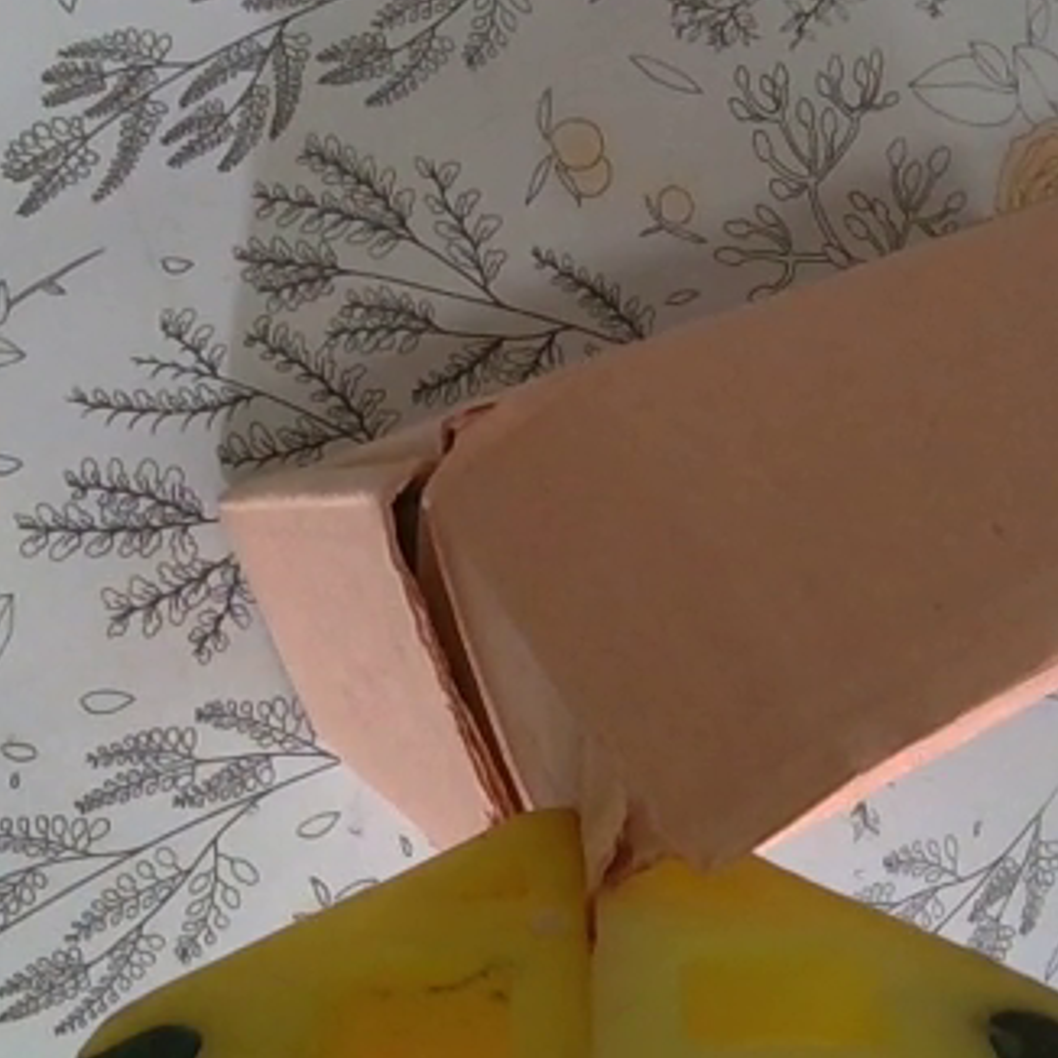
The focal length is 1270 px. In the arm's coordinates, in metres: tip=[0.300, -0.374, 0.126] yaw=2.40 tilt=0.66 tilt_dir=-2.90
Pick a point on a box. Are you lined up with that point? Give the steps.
Box: pixel (683, 592)
Where the gripper would land if lowered vertically: (343, 724)
Offset right in the image ≈ 0.002 m
Offset up in the image ≈ 0.022 m
Image right, in the arm's axes = (cos(yaw), sin(yaw)) = (cos(2.40), sin(2.40)) = (-0.737, 0.675)
Image up, in the arm's axes = (-sin(yaw), cos(yaw)) = (-0.675, -0.737)
Move = offset right × image right + offset up × image up = 0.002 × (-0.737, 0.675) + 0.022 × (-0.675, -0.737) = (-0.016, -0.015) m
New position = tip + move = (0.300, -0.374) + (-0.016, -0.015) = (0.284, -0.389) m
Distance to move = √((-0.016)² + (-0.015)²) = 0.022 m
Lined up (within 0.02 m)? 0.022 ≥ 0.02, so no
